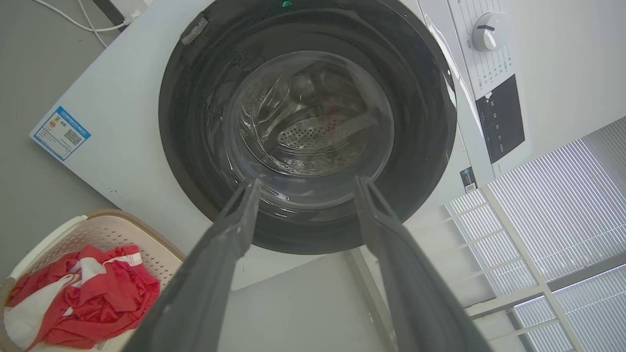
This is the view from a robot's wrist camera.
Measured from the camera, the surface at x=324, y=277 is 134.1 cm away.
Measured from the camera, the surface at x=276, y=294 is 92.7 cm away.
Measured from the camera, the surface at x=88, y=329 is 36.7 cm away.
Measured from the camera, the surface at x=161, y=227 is 56.5 cm away.
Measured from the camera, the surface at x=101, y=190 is 50.9 cm away.
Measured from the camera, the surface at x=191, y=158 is 42.9 cm away.
